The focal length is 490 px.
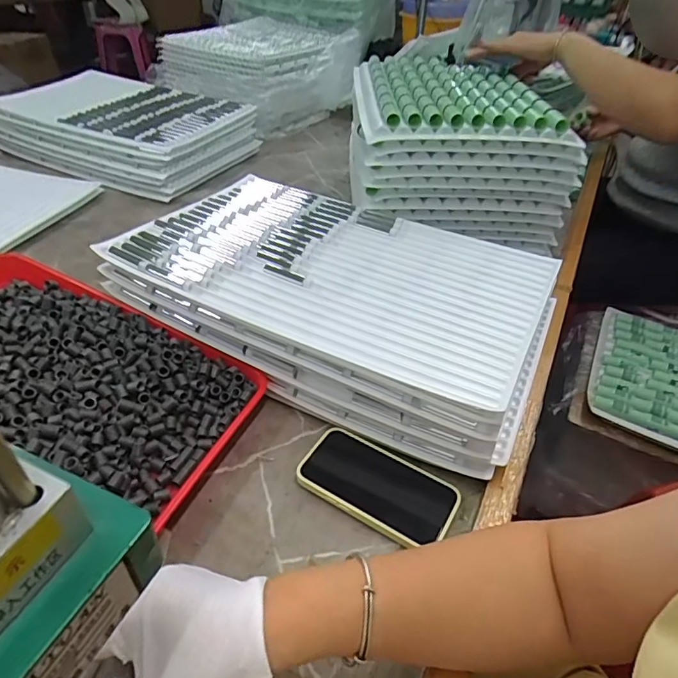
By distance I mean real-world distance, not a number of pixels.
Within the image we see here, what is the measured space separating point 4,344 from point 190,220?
0.858ft

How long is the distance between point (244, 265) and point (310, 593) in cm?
39.3

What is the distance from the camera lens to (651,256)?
41.13 inches

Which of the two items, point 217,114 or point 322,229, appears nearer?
point 322,229

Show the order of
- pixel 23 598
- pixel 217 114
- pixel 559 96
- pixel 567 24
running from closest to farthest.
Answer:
1. pixel 23 598
2. pixel 217 114
3. pixel 559 96
4. pixel 567 24

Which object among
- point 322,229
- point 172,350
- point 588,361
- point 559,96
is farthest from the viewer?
point 559,96

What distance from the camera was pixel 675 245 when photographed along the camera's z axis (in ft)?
3.356

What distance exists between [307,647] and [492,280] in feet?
1.496

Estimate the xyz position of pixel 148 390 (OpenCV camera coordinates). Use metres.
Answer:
(-0.200, 0.054, 0.516)

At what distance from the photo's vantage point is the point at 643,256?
3.440ft

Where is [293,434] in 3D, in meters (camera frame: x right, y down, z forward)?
(-0.049, 0.103, 0.534)

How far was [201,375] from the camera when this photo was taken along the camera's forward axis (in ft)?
1.765

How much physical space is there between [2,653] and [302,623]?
0.588 ft

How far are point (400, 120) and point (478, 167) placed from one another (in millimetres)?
130

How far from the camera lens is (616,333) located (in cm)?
97.0

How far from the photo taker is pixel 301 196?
29.84 inches

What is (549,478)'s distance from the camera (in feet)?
3.187

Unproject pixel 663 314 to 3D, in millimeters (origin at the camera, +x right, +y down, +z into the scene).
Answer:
(732, -56, 1113)

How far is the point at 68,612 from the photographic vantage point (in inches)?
6.16

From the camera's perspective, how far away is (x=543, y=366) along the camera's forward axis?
60.9 cm

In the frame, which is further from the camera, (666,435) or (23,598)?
(666,435)

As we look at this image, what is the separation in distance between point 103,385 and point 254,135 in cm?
84.0

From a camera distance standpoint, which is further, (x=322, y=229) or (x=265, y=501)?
(x=322, y=229)
